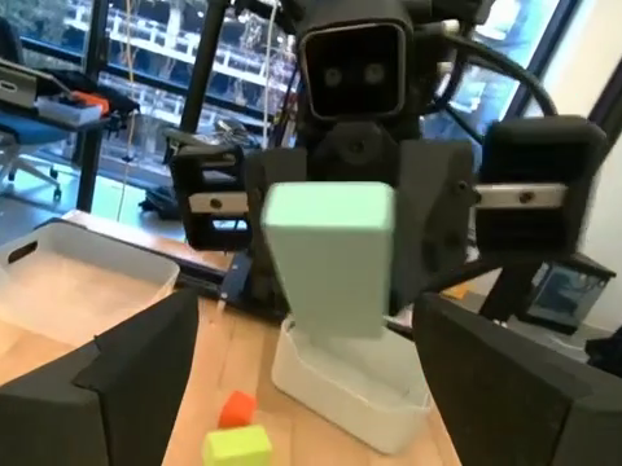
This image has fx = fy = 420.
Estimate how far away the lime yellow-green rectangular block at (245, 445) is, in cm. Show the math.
Physical size ≈ 6.7 cm
Opposite edges: (204, 445), (271, 445)
Size in the image = 271 - 204 = 67 px
Depth = focal length * physical size / size in the image = 420 * 6.7 / 67 = 42.0 cm
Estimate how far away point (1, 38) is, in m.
2.76
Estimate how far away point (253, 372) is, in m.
0.56
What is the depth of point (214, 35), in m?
1.08
